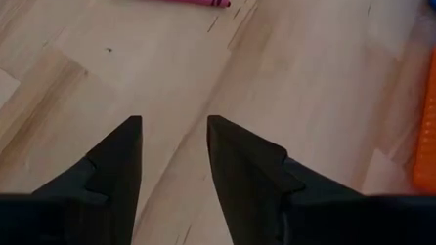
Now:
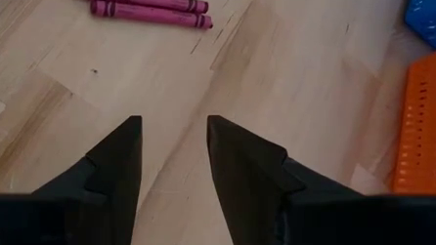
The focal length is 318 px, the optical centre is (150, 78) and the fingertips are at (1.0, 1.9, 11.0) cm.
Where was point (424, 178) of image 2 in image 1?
out of view
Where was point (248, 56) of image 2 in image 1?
[266, 36]
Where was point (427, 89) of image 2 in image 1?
out of view
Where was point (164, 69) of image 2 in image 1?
[180, 48]
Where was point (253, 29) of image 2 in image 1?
[272, 8]
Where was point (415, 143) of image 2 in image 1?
out of view
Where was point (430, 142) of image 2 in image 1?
out of view
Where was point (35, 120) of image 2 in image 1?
[50, 98]
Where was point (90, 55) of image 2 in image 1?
[105, 33]
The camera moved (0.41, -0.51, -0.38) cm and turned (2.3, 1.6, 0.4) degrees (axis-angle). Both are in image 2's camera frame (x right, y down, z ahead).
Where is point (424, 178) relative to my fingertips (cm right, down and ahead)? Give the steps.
Same point in image 1: out of view, so can't triangulate
Depth ≈ 22.8 cm
Right of the camera ≈ 19.9 cm
Down from the camera ≈ 7.3 cm
From the fingertips = (right, down, depth) − fingertips = (19.9, 7.3, 22.8) − (1.0, 1.9, 11.0) = (18.9, 5.4, 11.8) cm
Between the fingers? no
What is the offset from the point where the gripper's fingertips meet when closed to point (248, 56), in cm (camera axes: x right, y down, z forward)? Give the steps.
Same point in image 1: (266, 36)
Lens distortion: small
Without the rotation = (266, 36) rotated by (-2.3, -1.6, -0.4) degrees = (255, 49)
Parallax in x = 255 − 248 = 7 px, too small to triangulate
Depth ≈ 22.7 cm
Right of the camera = (x − centre x) × depth ÷ focal length = (248 − 150) × 22.7 ÷ 318 = 7.0 cm
Down from the camera = (y − centre y) × depth ÷ focal length = (56 − 78) × 22.7 ÷ 318 = -1.6 cm
From the fingertips = (right, down, depth) − fingertips = (7.0, -1.6, 22.7) − (1.0, 1.9, 11.0) = (6.0, -3.5, 11.7) cm
Between the fingers? no
